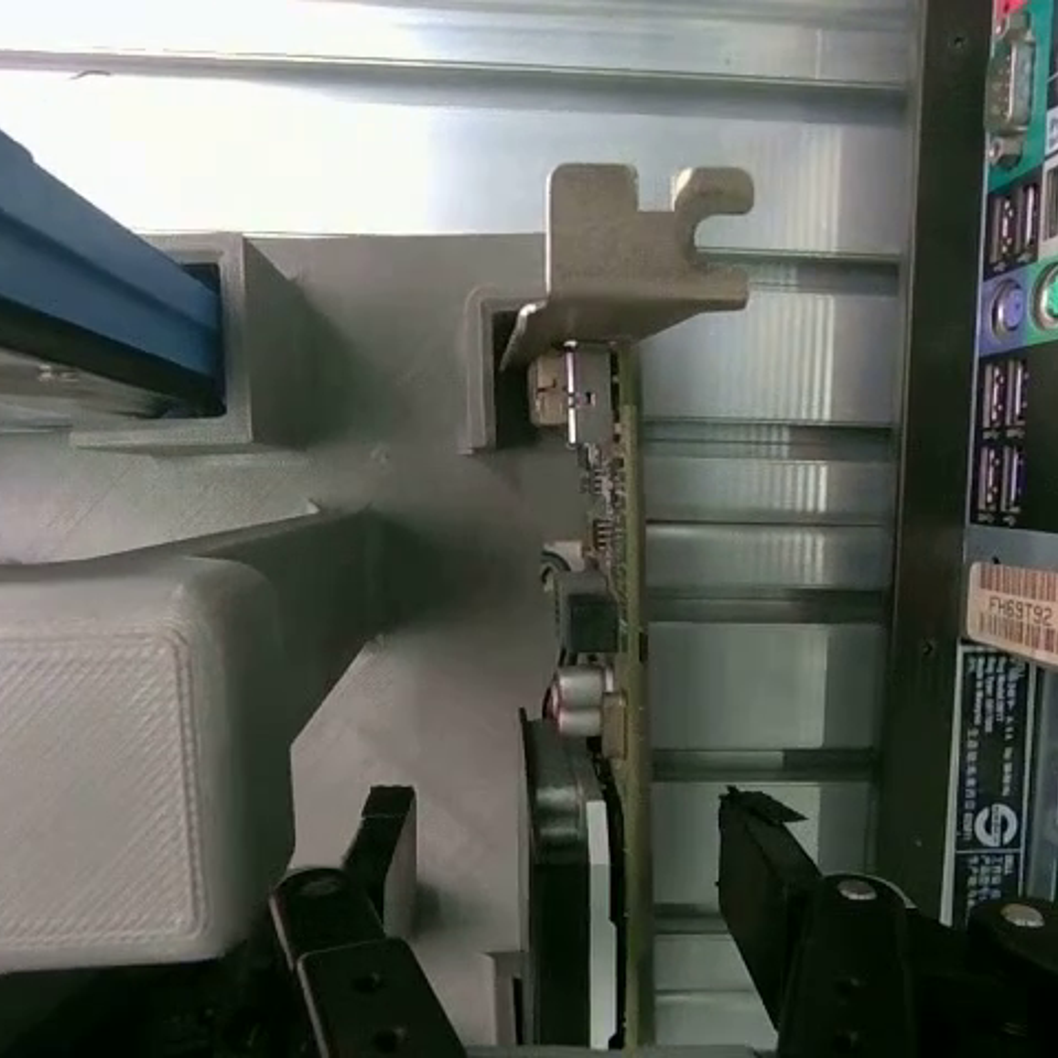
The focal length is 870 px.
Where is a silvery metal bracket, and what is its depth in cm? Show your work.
Position in the image: (629, 276)
Opposite edges: (545, 265), (744, 271)
Size in pixels = √((744 - 545)² + (271 - 265)²) = 199 px
Real size ≈ 1.9 cm
Depth = focal length × real size / size in pixels = 870 × 1.9 / 199 = 8.3 cm
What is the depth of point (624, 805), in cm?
13.1
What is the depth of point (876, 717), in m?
0.209
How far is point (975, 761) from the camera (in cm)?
19.9
